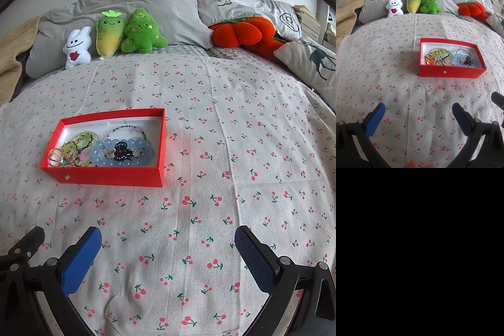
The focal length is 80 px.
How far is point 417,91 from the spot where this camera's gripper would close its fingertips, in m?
0.06

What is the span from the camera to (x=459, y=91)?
0.599 feet

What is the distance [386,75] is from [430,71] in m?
0.12

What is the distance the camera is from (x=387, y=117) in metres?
0.16

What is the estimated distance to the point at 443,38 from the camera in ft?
0.87

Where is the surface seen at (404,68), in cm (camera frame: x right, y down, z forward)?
(-4.2, -4.4, 21.2)

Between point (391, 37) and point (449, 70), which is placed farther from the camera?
point (391, 37)

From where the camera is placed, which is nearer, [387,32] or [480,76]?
[480,76]

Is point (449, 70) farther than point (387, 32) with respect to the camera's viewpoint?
No

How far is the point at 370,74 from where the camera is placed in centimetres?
20.5

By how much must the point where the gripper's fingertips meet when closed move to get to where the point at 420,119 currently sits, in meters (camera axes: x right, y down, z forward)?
(0.005, 0.045, 0.028)

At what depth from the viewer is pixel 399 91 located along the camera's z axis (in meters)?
0.18

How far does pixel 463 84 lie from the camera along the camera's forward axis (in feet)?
0.62

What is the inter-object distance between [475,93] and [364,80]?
1.044ft

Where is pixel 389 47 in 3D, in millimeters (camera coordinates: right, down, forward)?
(-107, -129, 246)

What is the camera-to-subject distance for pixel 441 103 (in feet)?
0.57

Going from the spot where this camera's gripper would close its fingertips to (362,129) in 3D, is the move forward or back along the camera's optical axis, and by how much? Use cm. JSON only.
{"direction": "back", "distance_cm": 8.3}

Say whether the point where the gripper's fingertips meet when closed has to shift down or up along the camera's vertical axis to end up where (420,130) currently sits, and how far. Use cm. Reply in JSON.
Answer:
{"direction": "down", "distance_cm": 6.9}

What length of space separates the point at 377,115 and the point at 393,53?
0.21 meters

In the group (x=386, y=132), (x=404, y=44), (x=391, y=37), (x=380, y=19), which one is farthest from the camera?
(x=380, y=19)

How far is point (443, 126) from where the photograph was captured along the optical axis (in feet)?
0.49

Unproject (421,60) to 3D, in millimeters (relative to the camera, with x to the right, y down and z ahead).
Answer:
(4, -52, 175)

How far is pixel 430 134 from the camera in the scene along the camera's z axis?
0.14 metres

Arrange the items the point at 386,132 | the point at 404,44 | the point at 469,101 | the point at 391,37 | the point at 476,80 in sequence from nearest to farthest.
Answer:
the point at 386,132, the point at 469,101, the point at 476,80, the point at 404,44, the point at 391,37

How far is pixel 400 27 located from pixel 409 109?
34.3cm

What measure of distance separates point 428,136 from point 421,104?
0.244ft

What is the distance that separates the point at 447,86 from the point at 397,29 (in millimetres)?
316
